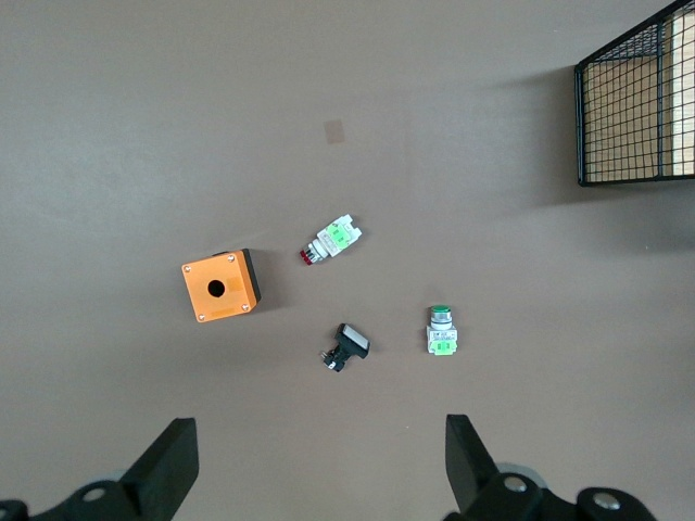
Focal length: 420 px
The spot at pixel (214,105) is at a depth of 21.5 inches.
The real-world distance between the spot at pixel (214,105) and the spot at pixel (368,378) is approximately 16.8 inches.
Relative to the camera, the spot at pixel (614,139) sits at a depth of 21.0 inches.
